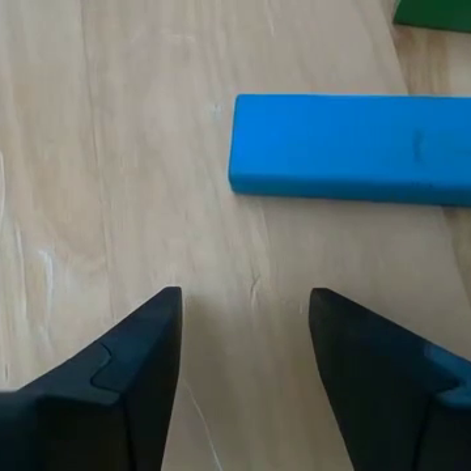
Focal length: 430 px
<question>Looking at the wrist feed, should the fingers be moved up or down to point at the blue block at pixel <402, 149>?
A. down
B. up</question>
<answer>B</answer>
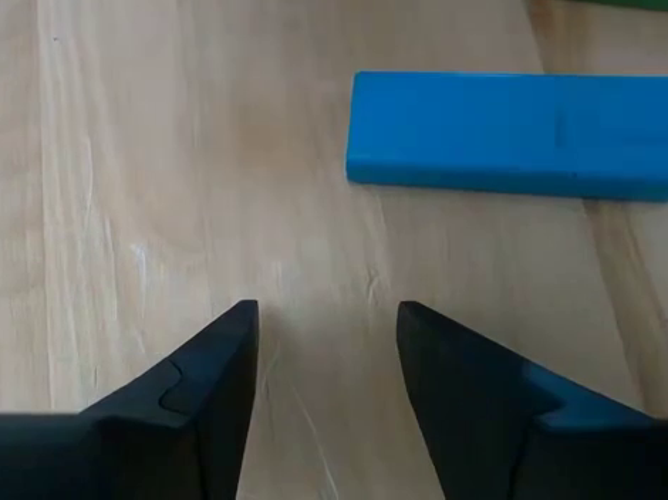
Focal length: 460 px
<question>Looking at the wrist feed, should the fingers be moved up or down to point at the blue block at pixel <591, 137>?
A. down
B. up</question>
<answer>B</answer>
